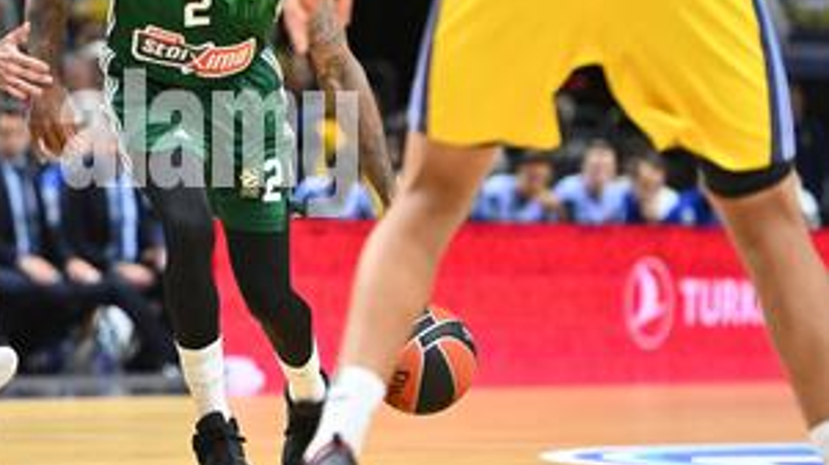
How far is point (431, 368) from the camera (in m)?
8.031
